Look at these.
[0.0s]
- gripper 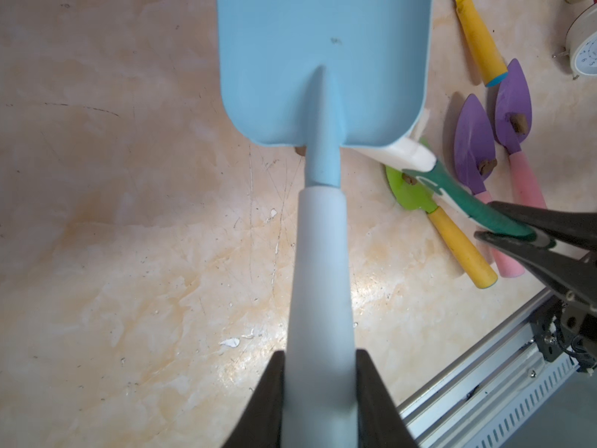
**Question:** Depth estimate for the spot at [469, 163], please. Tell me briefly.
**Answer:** About 301 mm.

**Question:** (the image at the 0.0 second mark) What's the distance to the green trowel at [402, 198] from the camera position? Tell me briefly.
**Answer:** 278 mm.

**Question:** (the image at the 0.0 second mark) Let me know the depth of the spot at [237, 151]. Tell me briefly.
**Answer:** It's roughly 242 mm from the lens.

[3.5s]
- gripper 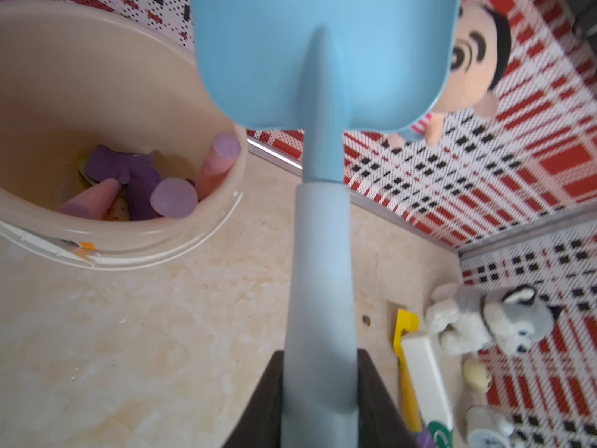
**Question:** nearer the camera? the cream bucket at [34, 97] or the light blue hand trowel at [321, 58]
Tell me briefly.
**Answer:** Pretty sure it's the light blue hand trowel.

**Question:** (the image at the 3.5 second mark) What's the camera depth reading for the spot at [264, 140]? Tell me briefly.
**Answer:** Depth: 566 mm.

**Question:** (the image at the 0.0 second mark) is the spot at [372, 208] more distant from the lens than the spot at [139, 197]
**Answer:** Yes

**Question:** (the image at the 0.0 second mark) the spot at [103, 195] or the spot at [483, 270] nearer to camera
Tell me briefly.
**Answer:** That would be the spot at [103, 195].

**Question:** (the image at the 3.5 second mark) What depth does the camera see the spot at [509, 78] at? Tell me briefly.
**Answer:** It's roughly 371 mm from the lens.

